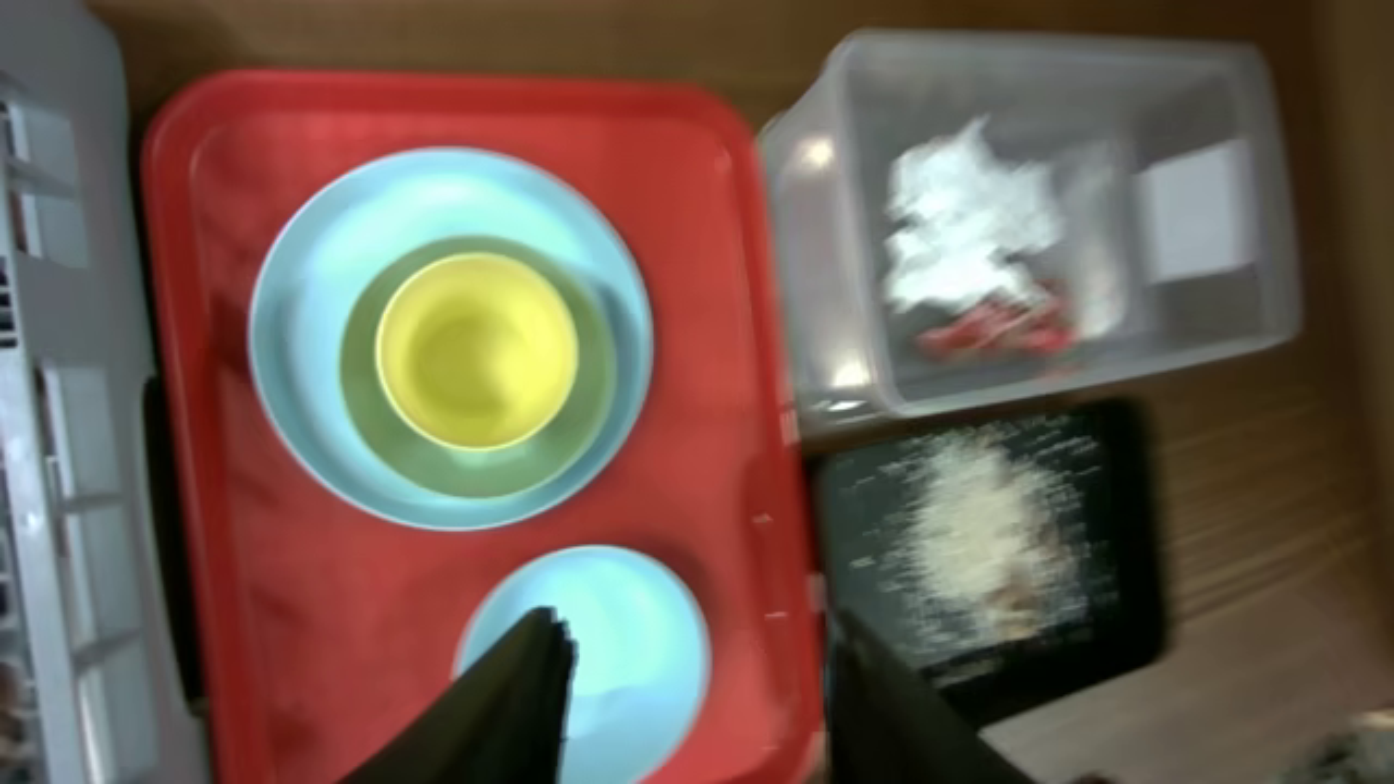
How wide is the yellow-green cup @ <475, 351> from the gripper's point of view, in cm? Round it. around 8 cm
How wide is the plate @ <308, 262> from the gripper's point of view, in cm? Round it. around 19 cm
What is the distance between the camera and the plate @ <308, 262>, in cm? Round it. around 32 cm
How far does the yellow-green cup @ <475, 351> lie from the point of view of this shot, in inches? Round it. around 12 in
